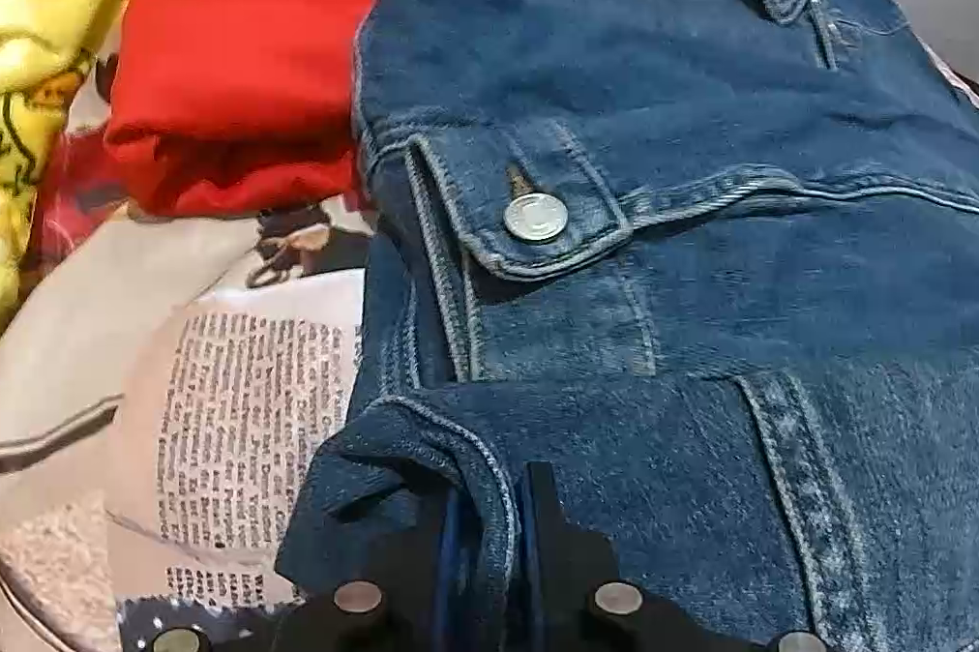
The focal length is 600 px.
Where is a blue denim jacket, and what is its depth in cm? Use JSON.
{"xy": [736, 214], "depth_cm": 16.1}
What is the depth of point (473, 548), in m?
0.099
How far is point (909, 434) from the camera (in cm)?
11.3
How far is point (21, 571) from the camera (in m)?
0.142
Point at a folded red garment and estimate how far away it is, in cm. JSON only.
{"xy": [241, 40], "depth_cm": 21.0}
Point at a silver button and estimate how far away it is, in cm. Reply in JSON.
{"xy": [538, 214], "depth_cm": 14.9}
